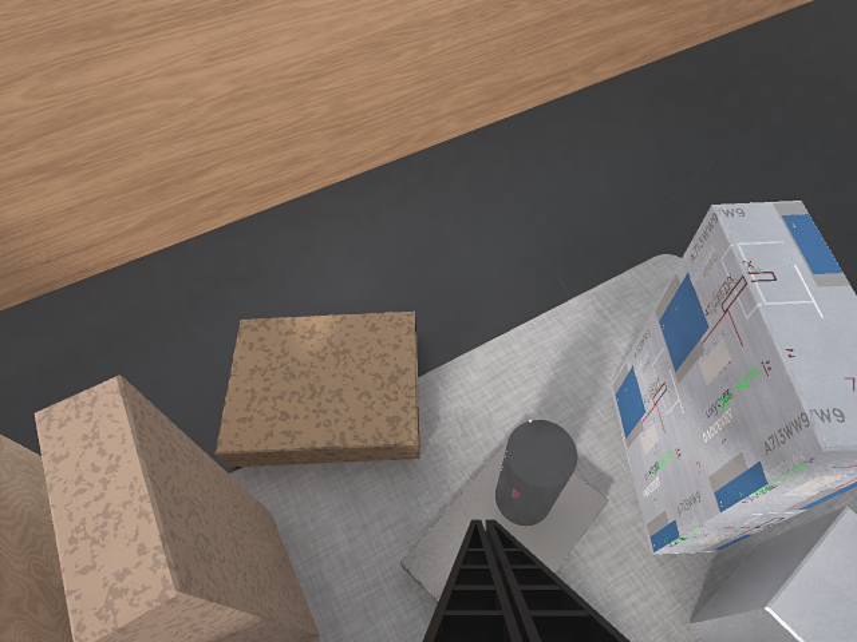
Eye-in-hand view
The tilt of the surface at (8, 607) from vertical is 0°.
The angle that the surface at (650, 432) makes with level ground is 90°.
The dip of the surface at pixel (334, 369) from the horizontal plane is 0°.
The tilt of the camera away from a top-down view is 33°.
